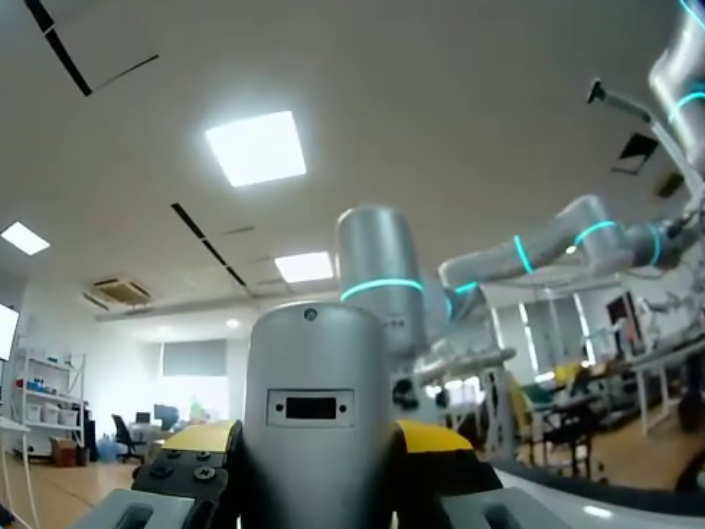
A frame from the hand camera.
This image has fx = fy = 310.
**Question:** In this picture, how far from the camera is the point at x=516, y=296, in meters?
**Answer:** 4.616 m.

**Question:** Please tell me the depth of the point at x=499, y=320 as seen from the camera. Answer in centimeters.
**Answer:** Somewhere near 479.4 cm.

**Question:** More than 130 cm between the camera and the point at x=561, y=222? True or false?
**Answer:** False.

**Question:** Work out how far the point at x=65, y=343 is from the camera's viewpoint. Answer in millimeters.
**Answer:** It's 2985 mm away.

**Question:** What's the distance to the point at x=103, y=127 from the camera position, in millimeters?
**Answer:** 1392 mm, roughly.

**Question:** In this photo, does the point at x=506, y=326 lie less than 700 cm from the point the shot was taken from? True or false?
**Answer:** True.

